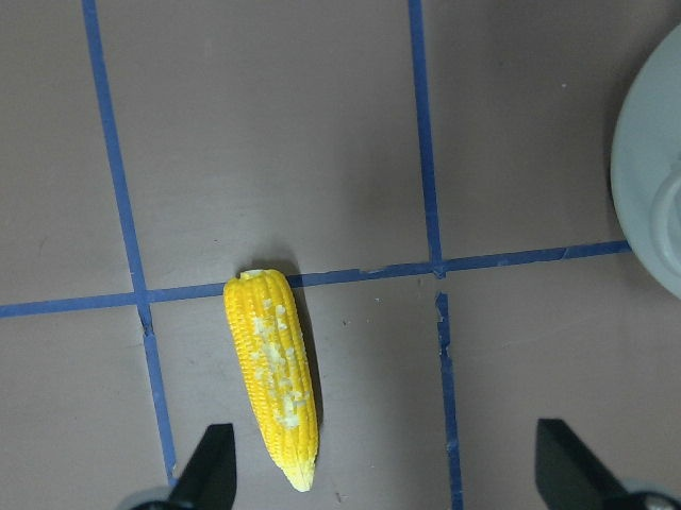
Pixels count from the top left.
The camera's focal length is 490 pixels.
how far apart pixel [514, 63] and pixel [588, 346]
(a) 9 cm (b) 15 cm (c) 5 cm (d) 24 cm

d

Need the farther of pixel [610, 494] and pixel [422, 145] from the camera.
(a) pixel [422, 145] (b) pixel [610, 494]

a

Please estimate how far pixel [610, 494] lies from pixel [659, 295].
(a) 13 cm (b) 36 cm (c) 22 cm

b

